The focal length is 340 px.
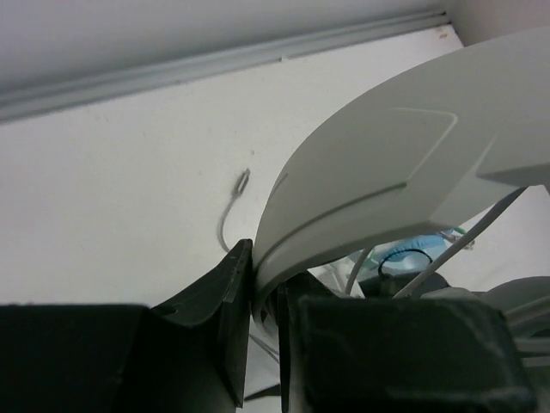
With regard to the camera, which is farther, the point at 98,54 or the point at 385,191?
the point at 98,54

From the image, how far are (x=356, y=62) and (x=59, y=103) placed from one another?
1.864 ft

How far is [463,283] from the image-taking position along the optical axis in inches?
25.53

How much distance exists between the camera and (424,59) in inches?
30.64

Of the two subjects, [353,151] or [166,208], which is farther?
[166,208]

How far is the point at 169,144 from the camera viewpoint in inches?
21.80

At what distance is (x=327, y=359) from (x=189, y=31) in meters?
0.66

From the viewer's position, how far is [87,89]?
0.55 m

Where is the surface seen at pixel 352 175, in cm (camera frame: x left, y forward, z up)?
(-1.9, 8.4, 0.9)

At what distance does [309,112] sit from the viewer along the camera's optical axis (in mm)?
649

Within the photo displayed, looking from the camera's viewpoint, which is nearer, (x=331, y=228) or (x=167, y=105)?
(x=331, y=228)

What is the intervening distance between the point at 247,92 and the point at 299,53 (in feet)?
0.52

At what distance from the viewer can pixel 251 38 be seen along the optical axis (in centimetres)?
65.9

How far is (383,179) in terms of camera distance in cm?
7.7

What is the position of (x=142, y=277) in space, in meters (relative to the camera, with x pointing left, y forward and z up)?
(0.199, 0.492, -0.098)

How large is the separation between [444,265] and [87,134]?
0.67 meters

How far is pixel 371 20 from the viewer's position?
773 mm
